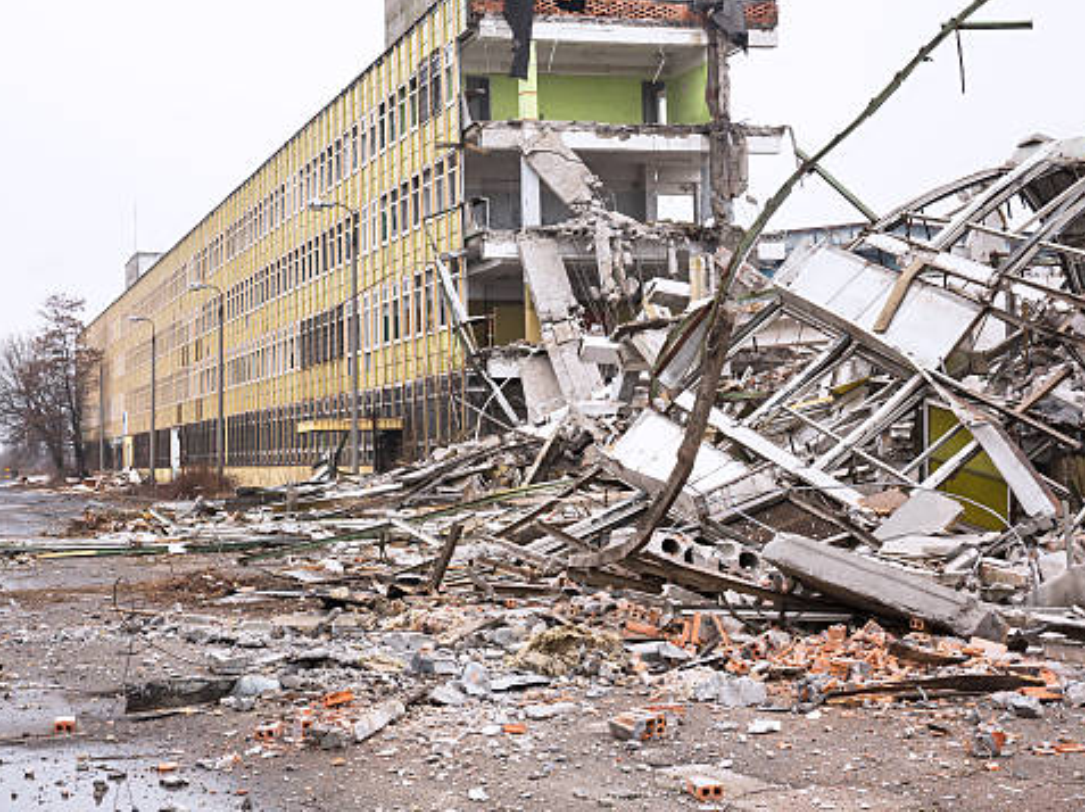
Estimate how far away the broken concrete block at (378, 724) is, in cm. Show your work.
Edges: (351, 737), (403, 702)
Physical span ~ 35.3 cm
Span in the image = sqrt((403 - 351)**2 + (737 - 702)**2) = 63 px
Focal length ~ 1400 px
Distance from the camera = focal length * physical span / span in the image = 1400 * 35.3 / 63 = 784.4 cm
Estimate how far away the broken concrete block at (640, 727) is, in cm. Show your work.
Edges: (608, 726), (666, 726)
Physical span ~ 31.9 cm
Span in the image = 666 - 608 = 58 px
Distance from the camera = focal length * physical span / span in the image = 1400 * 31.9 / 58 = 770.0 cm
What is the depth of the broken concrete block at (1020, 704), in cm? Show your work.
Edges: (989, 697), (1044, 713)
Physical span ~ 31.6 cm
Span in the image = sqrt((1044 - 989)**2 + (713 - 697)**2) = 57 px
Distance from the camera = focal length * physical span / span in the image = 1400 * 31.6 / 57 = 776.1 cm
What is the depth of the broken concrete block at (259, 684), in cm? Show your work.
Edges: (234, 685), (281, 685)
Physical span ~ 31.2 cm
Span in the image = 281 - 234 = 47 px
Distance from the camera = focal length * physical span / span in the image = 1400 * 31.2 / 47 = 929.4 cm
